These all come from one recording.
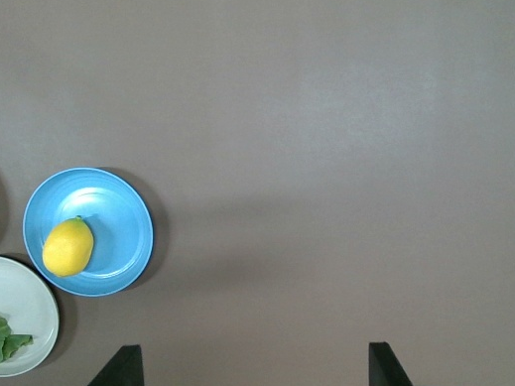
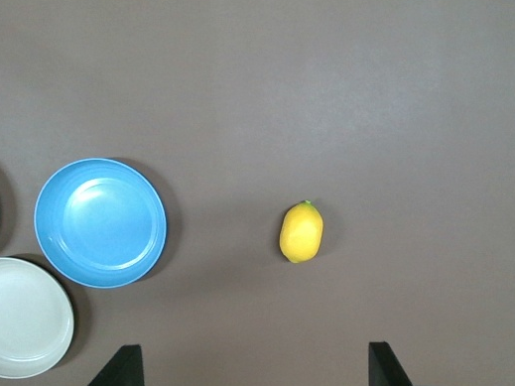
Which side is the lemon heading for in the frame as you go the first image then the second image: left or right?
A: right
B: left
A
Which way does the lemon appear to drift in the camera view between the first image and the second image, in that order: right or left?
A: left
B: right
B
